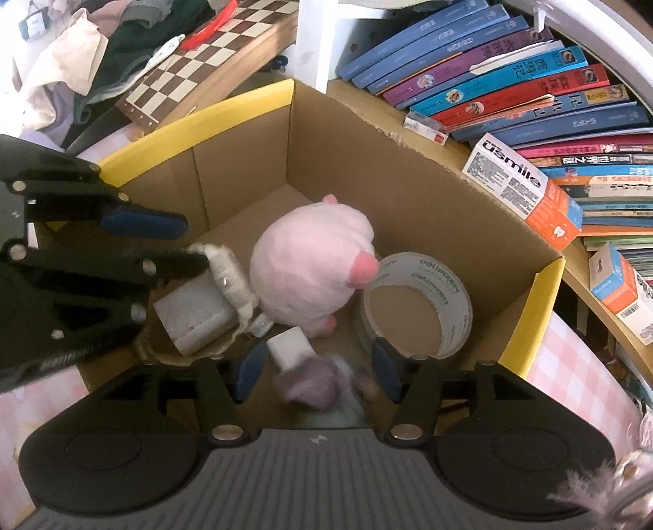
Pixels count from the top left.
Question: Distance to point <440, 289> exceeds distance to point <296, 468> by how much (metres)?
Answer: 0.176 meters

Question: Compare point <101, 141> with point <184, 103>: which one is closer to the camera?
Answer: Point <184, 103>

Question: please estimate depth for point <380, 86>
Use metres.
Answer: 0.342 meters

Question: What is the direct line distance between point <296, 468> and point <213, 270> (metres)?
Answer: 0.147 meters

